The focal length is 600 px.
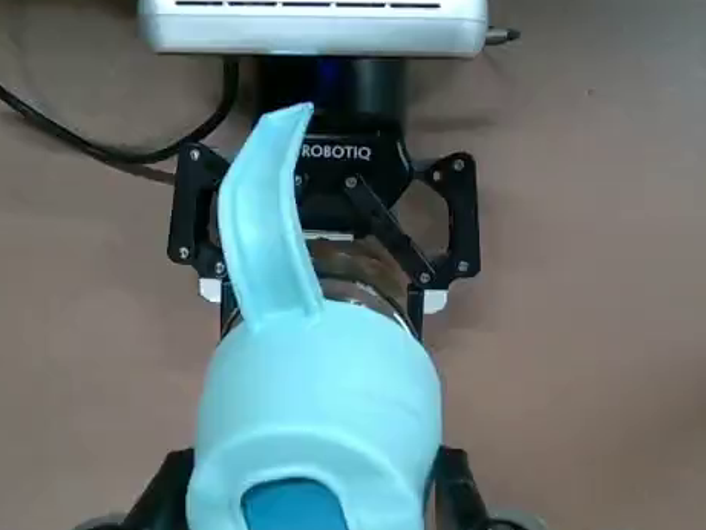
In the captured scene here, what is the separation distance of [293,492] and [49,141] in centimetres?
28.0

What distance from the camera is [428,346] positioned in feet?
1.131

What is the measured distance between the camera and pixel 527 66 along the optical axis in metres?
0.345

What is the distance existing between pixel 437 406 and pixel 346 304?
36 mm

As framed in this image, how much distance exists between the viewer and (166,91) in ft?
1.081

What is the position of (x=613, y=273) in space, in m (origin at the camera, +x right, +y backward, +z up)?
(0.155, -0.351, -0.005)

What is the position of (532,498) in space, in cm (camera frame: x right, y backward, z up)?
(10.6, -35.0, -13.8)

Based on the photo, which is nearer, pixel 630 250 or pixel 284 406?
pixel 284 406

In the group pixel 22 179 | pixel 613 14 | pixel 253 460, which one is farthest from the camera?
pixel 613 14

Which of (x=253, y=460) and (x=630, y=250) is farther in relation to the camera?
(x=630, y=250)

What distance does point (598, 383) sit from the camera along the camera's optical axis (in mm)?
352

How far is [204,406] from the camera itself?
143mm

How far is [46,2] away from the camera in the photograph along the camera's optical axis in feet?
1.061

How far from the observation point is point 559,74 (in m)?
0.347

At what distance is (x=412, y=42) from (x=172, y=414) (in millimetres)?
242

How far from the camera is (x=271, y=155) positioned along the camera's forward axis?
157 mm

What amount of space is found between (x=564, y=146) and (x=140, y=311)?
26.2cm

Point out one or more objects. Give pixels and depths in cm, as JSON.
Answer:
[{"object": "light-blue lid", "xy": [313, 412], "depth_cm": 12.7}]
